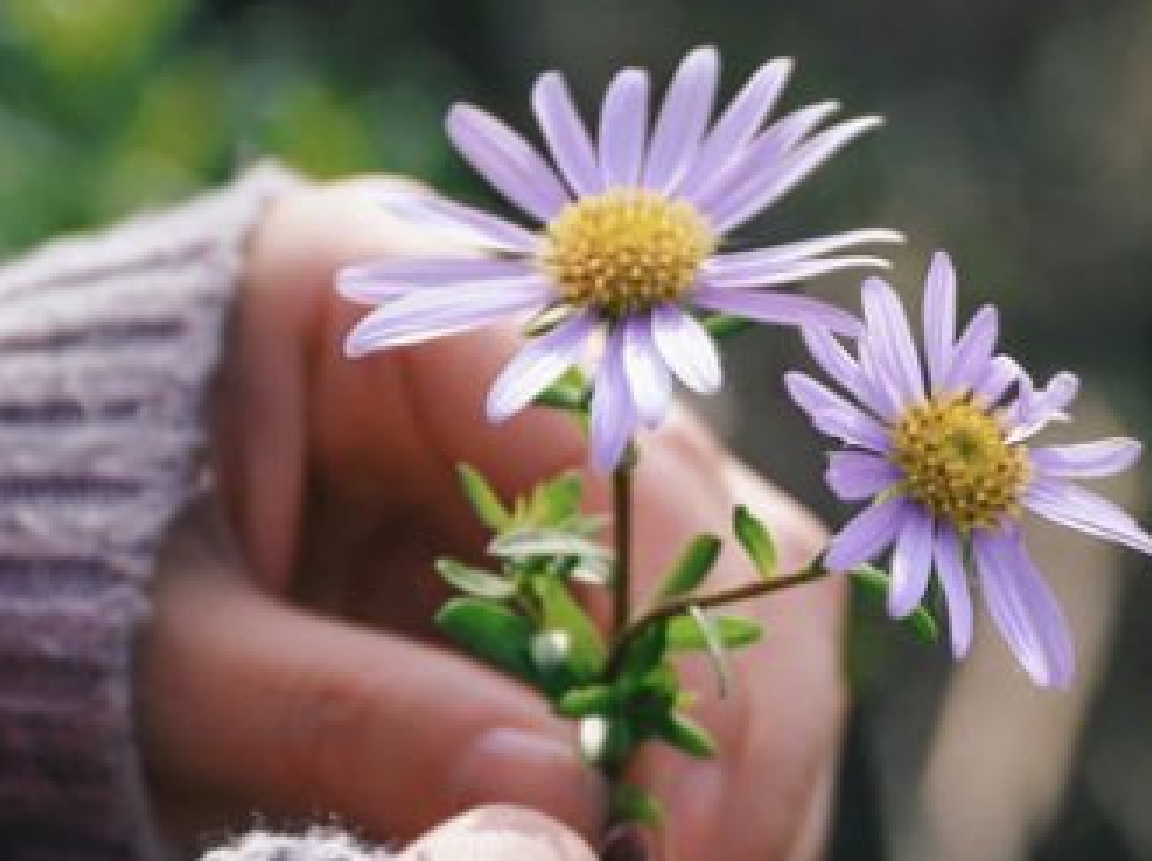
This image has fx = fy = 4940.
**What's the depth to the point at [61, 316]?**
~26.4 inches

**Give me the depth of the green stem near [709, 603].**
~22.1 inches

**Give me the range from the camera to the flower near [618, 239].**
~21.5 inches

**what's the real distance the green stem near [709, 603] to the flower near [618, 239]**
~1.7 inches

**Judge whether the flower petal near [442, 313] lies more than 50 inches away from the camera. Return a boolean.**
False

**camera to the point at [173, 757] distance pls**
~25.9 inches

